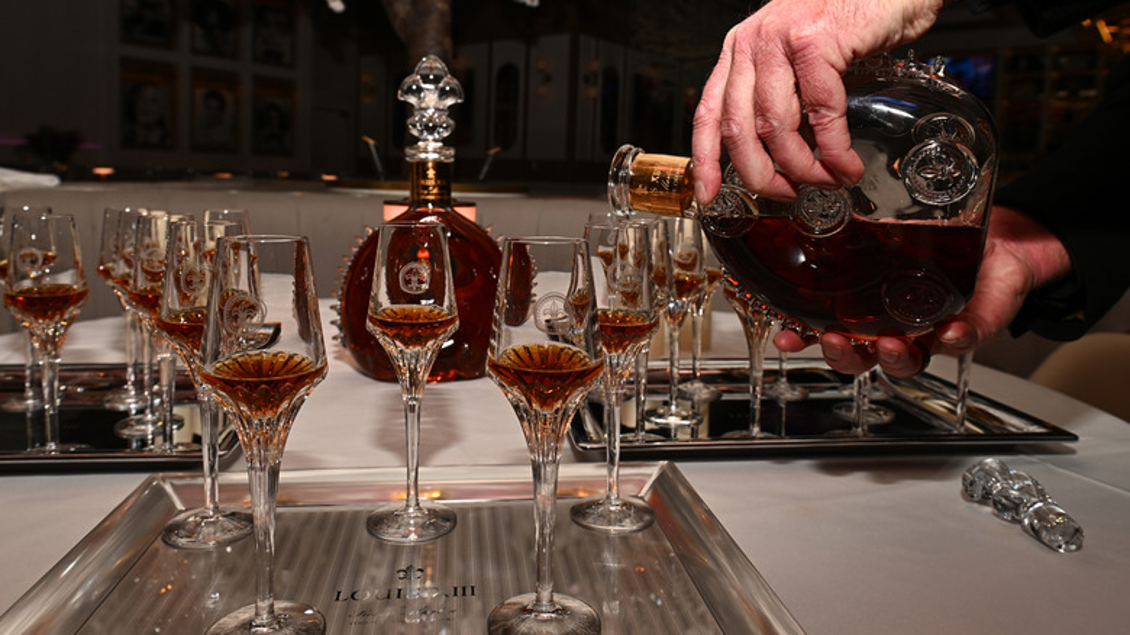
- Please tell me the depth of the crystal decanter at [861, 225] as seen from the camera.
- ~75.9 centimetres
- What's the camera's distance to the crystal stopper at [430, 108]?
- ~103.8 centimetres
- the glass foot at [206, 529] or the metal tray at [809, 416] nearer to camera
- the glass foot
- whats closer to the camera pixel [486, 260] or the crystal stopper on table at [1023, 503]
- the crystal stopper on table at [1023, 503]
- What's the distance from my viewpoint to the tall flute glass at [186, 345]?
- ~81.4 centimetres
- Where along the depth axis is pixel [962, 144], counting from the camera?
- ~73.6 centimetres
